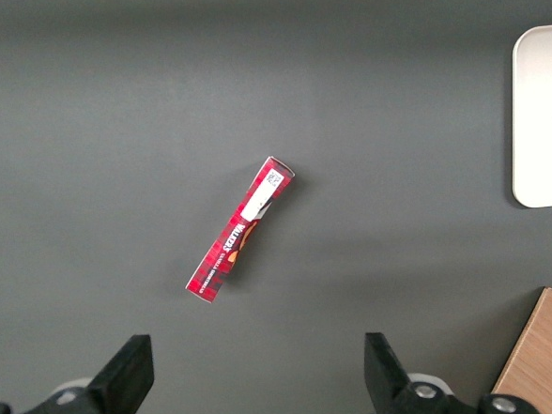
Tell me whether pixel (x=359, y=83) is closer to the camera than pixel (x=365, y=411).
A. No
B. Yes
B. Yes
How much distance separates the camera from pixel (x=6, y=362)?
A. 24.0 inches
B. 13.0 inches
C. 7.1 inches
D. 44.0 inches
A. 24.0 inches
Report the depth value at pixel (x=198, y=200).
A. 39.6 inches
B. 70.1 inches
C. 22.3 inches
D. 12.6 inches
C. 22.3 inches
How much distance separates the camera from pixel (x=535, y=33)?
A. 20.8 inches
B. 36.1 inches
A. 20.8 inches
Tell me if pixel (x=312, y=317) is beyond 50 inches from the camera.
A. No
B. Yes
A. No
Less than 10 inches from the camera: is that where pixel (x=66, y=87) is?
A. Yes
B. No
B. No
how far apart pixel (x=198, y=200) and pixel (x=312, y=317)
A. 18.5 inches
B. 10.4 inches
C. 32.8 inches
B. 10.4 inches
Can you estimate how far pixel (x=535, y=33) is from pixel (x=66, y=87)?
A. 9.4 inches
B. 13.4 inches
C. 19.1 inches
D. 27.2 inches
D. 27.2 inches
